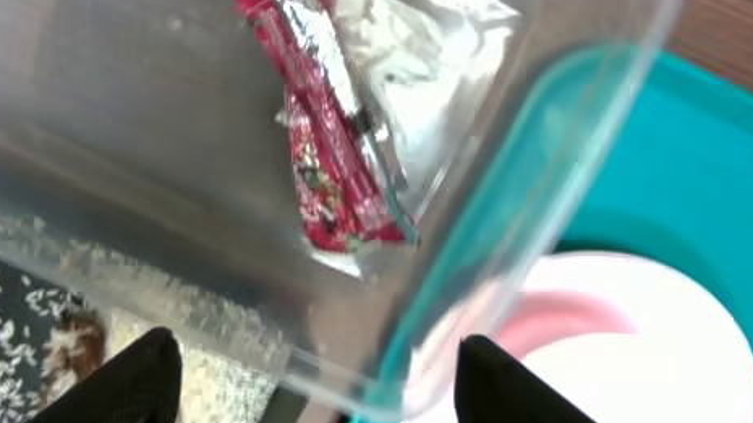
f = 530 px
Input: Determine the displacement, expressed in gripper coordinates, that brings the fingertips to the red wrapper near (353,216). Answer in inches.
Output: right 0.6, down 2.2, forward 5.5
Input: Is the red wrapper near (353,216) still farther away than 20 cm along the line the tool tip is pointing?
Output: No
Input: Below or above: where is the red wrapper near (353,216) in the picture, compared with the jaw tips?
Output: Above
